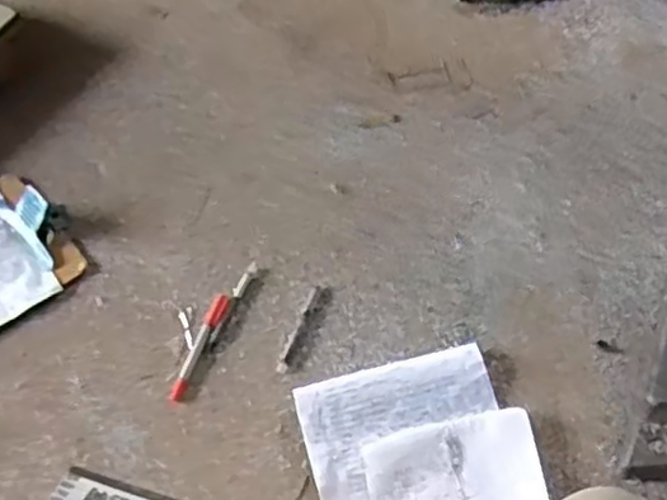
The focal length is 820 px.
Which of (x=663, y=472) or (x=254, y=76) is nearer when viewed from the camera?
(x=663, y=472)

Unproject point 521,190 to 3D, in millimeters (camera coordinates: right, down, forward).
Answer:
(239, -75, 1026)

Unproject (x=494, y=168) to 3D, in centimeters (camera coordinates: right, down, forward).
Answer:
(20.8, -10.5, 104.9)

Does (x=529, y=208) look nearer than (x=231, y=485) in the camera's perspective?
No

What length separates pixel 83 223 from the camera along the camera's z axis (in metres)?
1.088

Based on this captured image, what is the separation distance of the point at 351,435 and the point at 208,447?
157 millimetres

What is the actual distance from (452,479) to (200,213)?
0.469 m

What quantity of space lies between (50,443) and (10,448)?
4.4 centimetres

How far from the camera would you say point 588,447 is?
2.717 feet

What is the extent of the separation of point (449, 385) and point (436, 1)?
2.028ft

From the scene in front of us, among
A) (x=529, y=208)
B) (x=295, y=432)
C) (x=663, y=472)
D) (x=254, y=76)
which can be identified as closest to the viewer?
(x=663, y=472)

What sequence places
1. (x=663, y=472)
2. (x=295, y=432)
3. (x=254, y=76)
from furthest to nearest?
(x=254, y=76), (x=295, y=432), (x=663, y=472)

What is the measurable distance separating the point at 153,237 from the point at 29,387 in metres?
0.229

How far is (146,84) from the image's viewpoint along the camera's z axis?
3.938 feet

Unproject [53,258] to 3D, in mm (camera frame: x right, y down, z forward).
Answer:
(-338, 13, 1056)

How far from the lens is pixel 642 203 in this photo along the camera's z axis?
0.990m

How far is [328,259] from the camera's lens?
1.007m

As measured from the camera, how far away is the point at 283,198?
1.063 m

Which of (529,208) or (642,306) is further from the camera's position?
(529,208)

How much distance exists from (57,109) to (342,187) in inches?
16.92

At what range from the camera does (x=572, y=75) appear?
44.31 inches

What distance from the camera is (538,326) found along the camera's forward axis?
90.5 cm

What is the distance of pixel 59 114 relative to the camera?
1.205 meters
